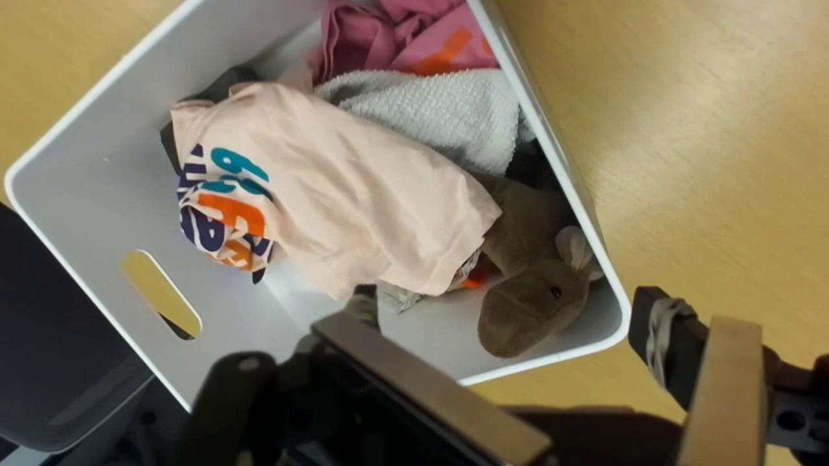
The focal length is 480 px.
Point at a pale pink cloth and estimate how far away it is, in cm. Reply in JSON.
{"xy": [378, 212], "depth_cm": 35.2}
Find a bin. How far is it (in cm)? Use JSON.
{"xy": [90, 182], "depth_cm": 42.3}
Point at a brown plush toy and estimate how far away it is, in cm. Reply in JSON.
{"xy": [536, 248], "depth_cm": 30.4}
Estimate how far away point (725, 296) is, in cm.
41.5
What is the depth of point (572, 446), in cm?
8.3
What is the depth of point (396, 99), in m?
0.33
